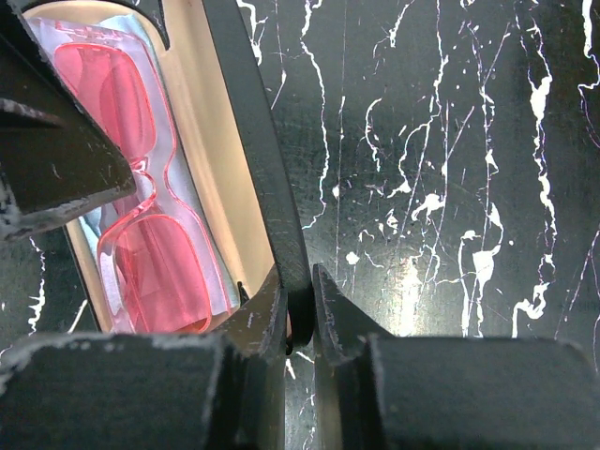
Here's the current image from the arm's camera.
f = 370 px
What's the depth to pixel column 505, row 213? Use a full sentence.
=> From where the picture was taken, pixel column 505, row 213 is about 21.5cm away.
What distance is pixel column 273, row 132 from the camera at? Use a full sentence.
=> Relative to the camera, pixel column 273, row 132 sits at a depth of 11.4cm.
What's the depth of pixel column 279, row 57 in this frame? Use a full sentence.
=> In camera coordinates, pixel column 279, row 57 has a depth of 18.9cm.
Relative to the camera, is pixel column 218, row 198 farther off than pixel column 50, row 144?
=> yes
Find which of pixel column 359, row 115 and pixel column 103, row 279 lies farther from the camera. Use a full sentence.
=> In terms of distance to the camera, between pixel column 359, row 115 and pixel column 103, row 279 the larger belongs to pixel column 359, row 115.
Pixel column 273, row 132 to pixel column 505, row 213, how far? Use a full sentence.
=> From pixel column 273, row 132 to pixel column 505, row 213 it is 16.5cm.
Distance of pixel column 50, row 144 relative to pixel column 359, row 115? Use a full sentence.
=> Between pixel column 359, row 115 and pixel column 50, row 144, the distance is 14.7cm.
